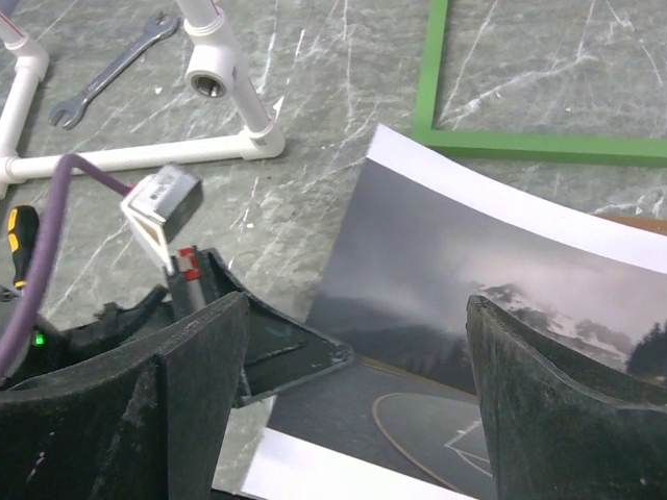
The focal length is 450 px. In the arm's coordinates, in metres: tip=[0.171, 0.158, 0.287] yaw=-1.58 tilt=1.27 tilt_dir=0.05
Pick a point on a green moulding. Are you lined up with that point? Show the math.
Green moulding: at (664, 153)
Where the gripper would land, going straight down: (426, 388)
Offset right in the picture ≈ 0.239 m
Offset up in the picture ≈ 0.211 m
Picture right, in the arm's axes = (cos(yaw), sin(yaw)) = (cos(-1.58), sin(-1.58)) = (-0.009, -1.000)
Picture up, in the arm's axes = (-sin(yaw), cos(yaw)) = (1.000, -0.009)
Move = offset right × picture right + offset up × picture up = 0.239 × (-0.009, -1.000) + 0.211 × (1.000, -0.009) = (0.209, -0.241) m
New position = tip + move = (0.171, 0.158) + (0.209, -0.241) = (0.380, -0.083) m
Distance to move = √(0.209² + (-0.241)²) = 0.319 m
Lined up (within 0.02 m)? 0.319 ≥ 0.02, so no
